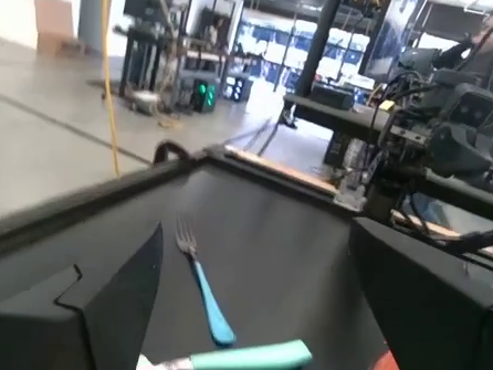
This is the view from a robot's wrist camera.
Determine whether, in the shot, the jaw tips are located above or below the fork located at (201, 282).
above

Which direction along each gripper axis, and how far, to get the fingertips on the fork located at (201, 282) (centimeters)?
left: 3.9cm / down: 18.6cm / forward: 22.6cm

